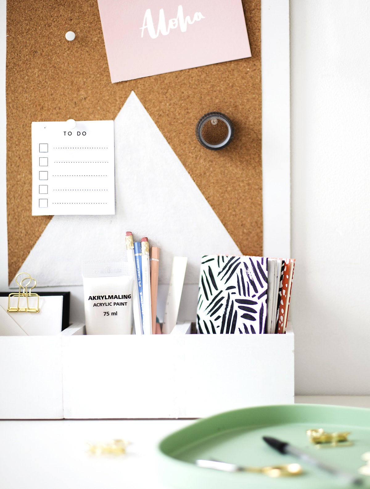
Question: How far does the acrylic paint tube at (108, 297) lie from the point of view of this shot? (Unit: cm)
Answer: 71.0

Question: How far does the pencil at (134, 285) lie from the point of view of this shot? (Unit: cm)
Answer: 72.0

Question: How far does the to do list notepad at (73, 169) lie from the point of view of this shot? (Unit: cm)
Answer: 75.2

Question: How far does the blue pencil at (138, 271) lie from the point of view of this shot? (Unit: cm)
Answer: 72.0

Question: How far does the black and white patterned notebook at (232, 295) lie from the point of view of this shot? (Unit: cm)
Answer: 68.0

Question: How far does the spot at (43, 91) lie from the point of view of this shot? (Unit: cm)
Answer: 74.7

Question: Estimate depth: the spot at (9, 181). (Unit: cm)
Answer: 75.5

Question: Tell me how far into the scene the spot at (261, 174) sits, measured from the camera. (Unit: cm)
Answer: 73.6

